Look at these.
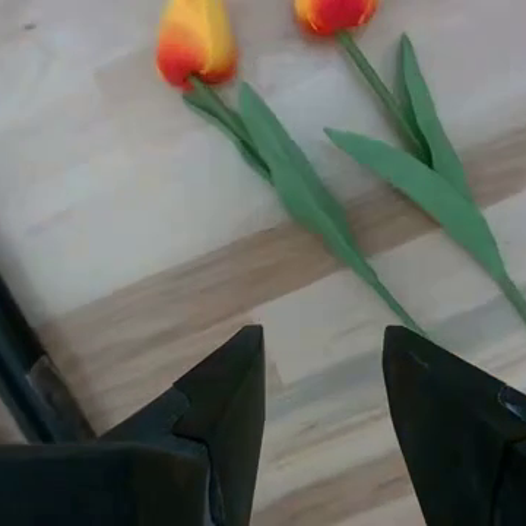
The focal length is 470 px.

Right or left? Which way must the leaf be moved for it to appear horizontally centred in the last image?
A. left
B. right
A
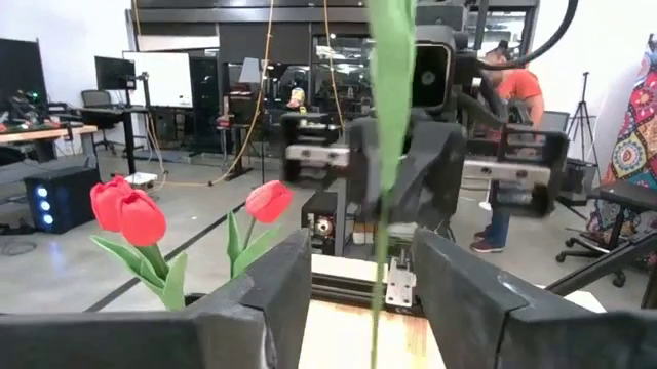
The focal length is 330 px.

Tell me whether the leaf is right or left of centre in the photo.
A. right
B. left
B
